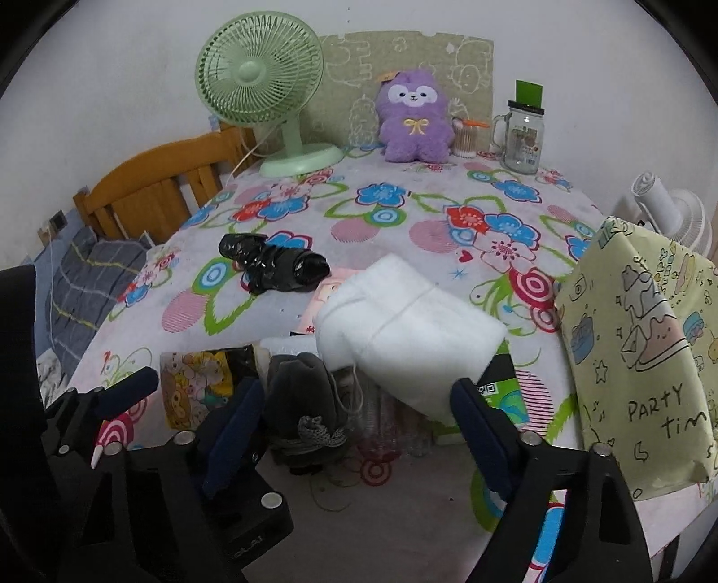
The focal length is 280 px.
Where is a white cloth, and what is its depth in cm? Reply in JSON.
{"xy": [390, 322], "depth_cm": 13.4}
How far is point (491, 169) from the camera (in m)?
0.420
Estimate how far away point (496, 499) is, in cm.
10.9
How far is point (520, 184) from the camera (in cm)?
37.2
